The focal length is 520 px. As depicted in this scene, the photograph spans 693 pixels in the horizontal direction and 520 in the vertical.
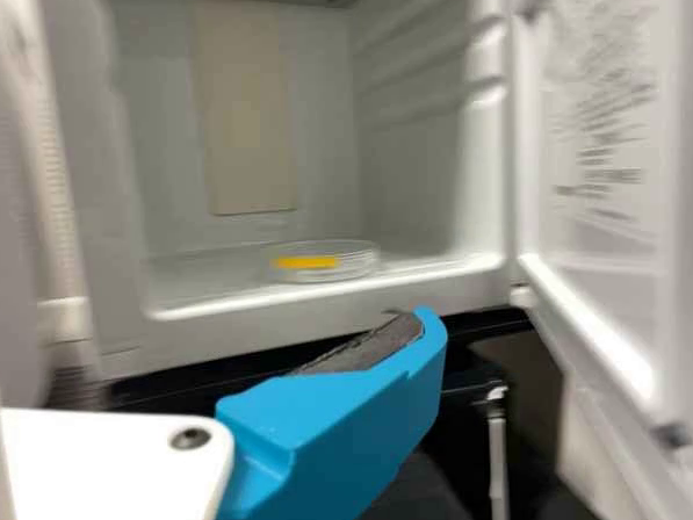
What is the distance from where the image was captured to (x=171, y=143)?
0.545 m

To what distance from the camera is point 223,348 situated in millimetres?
316

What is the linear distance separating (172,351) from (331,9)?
424mm

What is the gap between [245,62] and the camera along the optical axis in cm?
55.2

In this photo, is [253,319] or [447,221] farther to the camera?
[447,221]

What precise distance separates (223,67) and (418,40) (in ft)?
0.680

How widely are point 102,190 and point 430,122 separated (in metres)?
0.291

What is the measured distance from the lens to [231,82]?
1.810 ft

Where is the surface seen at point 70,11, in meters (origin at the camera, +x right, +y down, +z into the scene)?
(-0.145, -0.131, 0.277)

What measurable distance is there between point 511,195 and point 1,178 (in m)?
0.329

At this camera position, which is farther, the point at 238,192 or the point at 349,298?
the point at 238,192

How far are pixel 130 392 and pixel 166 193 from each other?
11.39 inches

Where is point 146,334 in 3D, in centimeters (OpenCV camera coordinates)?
(-11.2, 4.2, 29.6)

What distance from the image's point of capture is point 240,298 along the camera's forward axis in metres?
0.323

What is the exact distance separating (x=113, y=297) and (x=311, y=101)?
360 millimetres

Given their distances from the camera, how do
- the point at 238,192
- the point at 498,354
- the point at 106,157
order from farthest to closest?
the point at 238,192 → the point at 498,354 → the point at 106,157

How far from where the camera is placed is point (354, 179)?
602 millimetres

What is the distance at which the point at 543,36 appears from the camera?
350 millimetres

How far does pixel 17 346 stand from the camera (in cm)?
30.4

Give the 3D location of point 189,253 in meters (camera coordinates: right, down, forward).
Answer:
(-0.163, -0.007, 0.548)

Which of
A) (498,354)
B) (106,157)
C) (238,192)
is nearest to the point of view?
(106,157)

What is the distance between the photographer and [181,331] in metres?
0.305

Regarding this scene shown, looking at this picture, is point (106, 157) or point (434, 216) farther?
point (434, 216)
